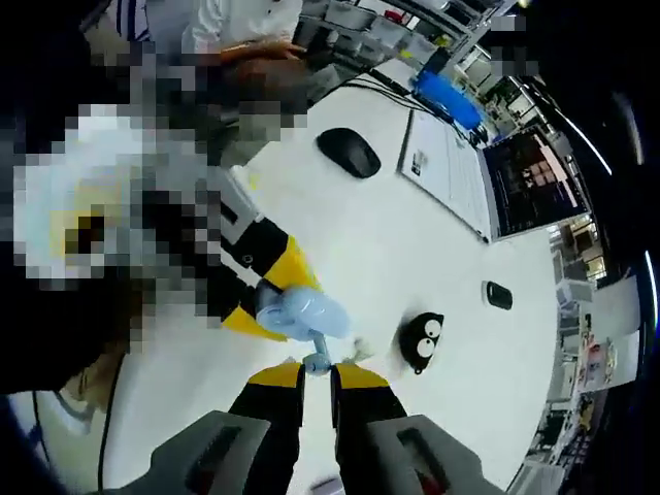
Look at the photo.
depth from camera for the earbud seen at (317, 356)
0.122 m
Looking at this photo, what's the depth of the case seen at (294, 310)?
0.102 m
What's the as-the-crow-flies distance from the earbud seen at (317, 356) to the black mouse seen at (348, 152)?
0.259 m
hey which is further back, the black mouse seen at (348, 152) or the laptop seen at (485, 175)
The laptop
Estimate the distance between the camera and the table seen at (413, 258).
0.282 m
Find the distance between the spot at pixel (158, 166) and the camera.
0.071 m
So is the spot at pixel (208, 387) further from the camera than 0.1 m, would you say?
Yes
